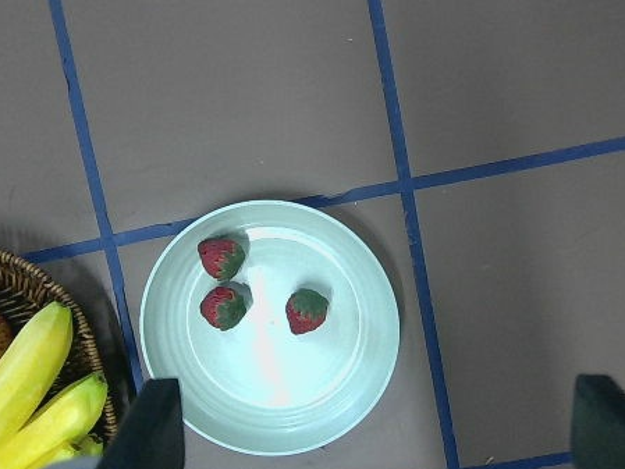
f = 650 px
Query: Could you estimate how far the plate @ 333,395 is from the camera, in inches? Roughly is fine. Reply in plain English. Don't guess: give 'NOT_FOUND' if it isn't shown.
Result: The plate @ 333,395 sits about 20 inches away.
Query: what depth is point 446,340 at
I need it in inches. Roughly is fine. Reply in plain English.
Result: 20 inches or so.
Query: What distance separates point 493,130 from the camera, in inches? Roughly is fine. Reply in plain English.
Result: Maybe 19 inches.
